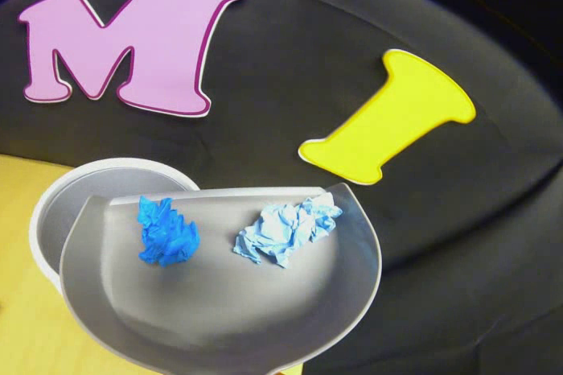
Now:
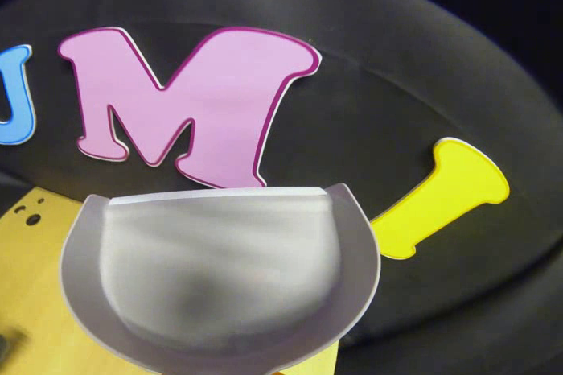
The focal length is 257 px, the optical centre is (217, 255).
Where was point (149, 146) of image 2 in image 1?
[91, 80]
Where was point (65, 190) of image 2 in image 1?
[17, 150]
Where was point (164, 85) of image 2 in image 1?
[106, 23]
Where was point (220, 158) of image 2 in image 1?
[161, 81]
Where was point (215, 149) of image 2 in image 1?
[155, 71]
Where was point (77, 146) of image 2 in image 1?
[23, 94]
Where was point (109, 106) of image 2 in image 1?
[54, 50]
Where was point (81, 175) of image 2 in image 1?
[29, 127]
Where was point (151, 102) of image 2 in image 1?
[93, 40]
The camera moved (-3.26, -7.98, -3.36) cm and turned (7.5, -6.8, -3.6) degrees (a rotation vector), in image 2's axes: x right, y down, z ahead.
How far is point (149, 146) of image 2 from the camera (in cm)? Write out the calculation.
Same point in image 1: (91, 80)
Lens distortion: too large to triangulate
Estimated depth ≈ 36.9 cm
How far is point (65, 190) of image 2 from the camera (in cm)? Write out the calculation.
Same point in image 1: (17, 150)
Lens distortion: too large to triangulate
Estimated depth ≈ 55.7 cm
